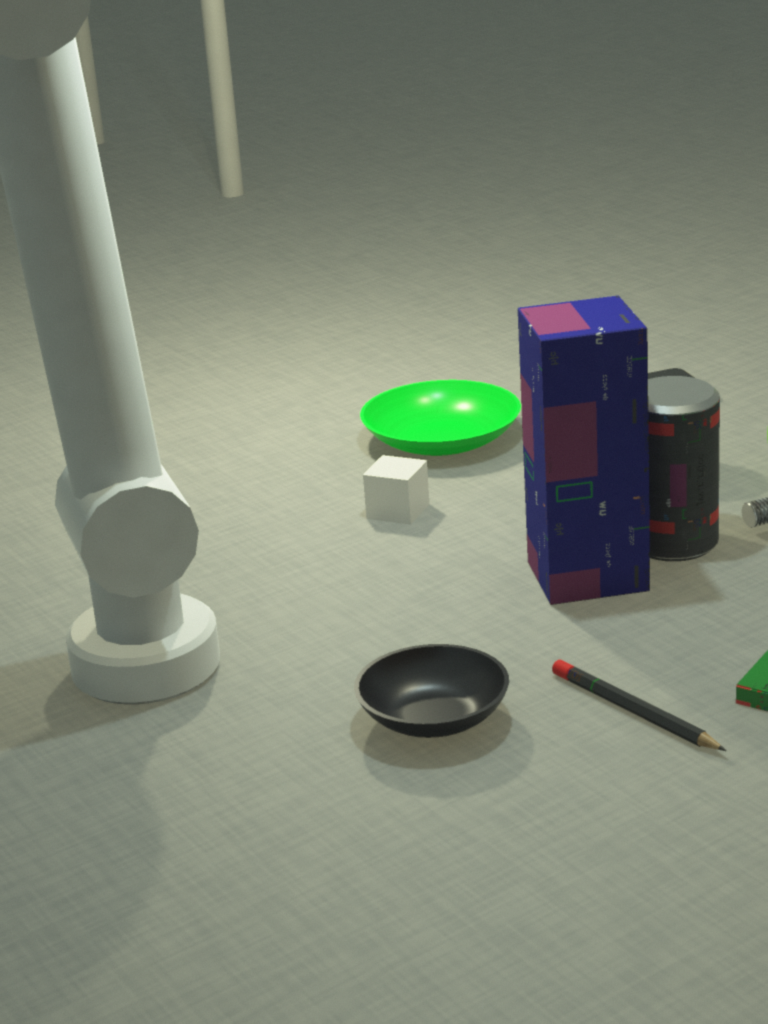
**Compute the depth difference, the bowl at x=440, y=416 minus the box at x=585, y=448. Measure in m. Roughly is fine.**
About 0.4 meters further away.

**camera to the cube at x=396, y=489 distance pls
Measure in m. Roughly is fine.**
About 1.5 meters.

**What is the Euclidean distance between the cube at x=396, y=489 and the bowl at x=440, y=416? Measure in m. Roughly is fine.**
Best guess: 0.2 meters.

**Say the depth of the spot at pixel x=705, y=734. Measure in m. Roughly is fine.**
1.1 meters, roughly.

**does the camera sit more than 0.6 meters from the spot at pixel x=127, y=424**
yes

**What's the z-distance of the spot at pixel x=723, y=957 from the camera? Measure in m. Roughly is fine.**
About 1.0 meters.

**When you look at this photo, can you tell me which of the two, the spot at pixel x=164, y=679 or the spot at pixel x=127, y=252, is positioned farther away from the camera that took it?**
I'd go with the spot at pixel x=127, y=252.

